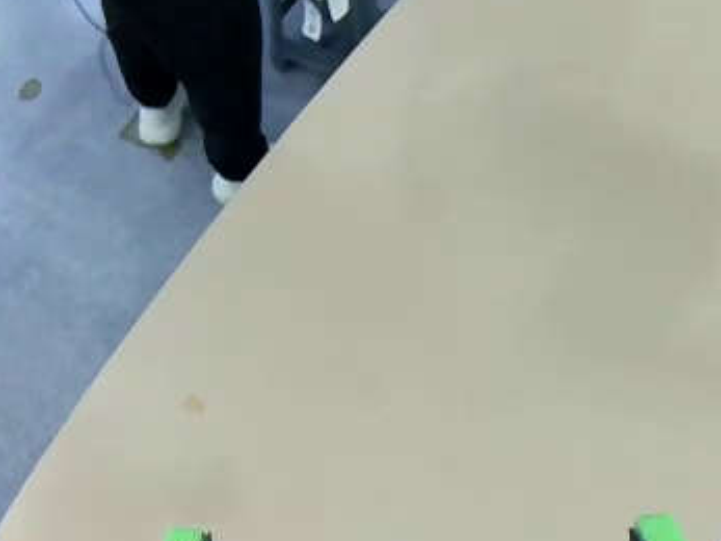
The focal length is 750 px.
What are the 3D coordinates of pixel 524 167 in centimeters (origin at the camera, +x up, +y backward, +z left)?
(11.3, -79.6, -17.5)

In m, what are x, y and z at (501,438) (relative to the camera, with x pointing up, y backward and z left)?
(-0.153, -0.670, -0.129)

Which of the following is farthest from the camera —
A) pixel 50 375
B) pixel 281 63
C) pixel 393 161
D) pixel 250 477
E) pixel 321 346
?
pixel 281 63

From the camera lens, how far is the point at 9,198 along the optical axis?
6.364ft

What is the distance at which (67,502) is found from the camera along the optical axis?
2.201 ft

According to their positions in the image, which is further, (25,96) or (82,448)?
(25,96)

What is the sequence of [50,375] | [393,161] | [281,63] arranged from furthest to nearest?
1. [281,63]
2. [50,375]
3. [393,161]

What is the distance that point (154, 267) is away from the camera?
5.913ft

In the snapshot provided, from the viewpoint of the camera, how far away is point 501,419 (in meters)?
0.68

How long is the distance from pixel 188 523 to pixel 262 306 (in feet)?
0.73

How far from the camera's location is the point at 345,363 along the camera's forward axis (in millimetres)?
712

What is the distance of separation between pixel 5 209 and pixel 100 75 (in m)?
0.48

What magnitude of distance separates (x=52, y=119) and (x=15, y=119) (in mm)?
137

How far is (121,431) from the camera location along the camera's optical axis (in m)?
0.70

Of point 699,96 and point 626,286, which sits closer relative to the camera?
point 626,286

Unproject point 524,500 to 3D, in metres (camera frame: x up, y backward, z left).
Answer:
(-0.205, -0.643, -0.146)

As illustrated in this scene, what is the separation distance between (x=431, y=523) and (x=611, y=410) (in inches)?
7.89

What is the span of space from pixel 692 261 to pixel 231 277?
1.567 ft

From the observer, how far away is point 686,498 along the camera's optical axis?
628mm

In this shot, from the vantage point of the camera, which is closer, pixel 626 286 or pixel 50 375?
pixel 626 286

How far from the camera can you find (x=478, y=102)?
0.84 meters

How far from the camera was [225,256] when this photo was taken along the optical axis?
773 mm

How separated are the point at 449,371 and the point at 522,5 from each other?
1.624 feet
